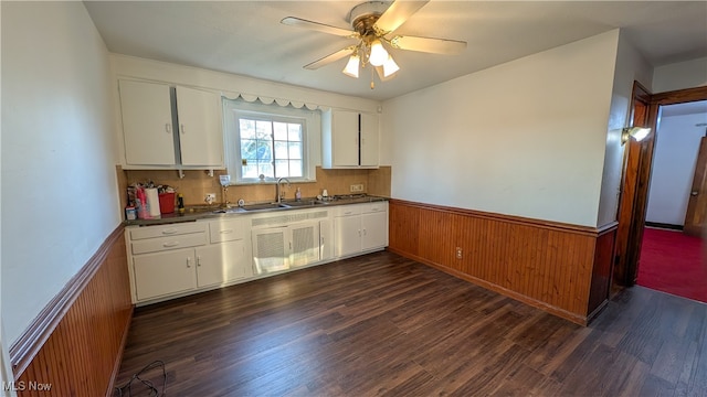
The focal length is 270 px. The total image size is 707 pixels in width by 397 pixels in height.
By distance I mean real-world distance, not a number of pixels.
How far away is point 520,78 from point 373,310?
2.68 m

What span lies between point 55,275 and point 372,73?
2705 millimetres

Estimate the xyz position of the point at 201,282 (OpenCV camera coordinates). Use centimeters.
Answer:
(-161, 90, 291)

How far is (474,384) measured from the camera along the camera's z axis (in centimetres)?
176

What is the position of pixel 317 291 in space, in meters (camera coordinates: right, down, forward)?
(-0.39, 1.02, 3.00)

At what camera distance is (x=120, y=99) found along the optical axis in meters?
2.58

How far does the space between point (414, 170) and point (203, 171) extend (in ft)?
9.00

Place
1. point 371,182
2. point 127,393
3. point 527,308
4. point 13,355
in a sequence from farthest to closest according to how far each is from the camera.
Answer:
point 371,182 > point 527,308 > point 127,393 > point 13,355

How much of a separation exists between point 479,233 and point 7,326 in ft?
11.2

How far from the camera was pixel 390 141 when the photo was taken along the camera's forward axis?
432cm

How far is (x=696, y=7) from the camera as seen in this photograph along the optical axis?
1771 mm

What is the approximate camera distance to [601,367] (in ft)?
6.21

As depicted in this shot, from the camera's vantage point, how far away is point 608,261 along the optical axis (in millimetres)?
2602

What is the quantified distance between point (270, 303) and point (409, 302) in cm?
140

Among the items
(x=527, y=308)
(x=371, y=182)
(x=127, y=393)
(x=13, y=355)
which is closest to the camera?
(x=13, y=355)

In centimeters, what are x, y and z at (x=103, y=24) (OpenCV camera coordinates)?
(-182, -127, 200)

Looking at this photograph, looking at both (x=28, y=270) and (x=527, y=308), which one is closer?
(x=28, y=270)

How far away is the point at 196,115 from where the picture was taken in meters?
2.96

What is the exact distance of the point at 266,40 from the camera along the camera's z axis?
2268mm

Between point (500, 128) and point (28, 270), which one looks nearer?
point (28, 270)

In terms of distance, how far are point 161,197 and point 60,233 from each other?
1.87 metres

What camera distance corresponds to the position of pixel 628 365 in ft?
6.26

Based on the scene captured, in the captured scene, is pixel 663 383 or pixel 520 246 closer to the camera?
pixel 663 383
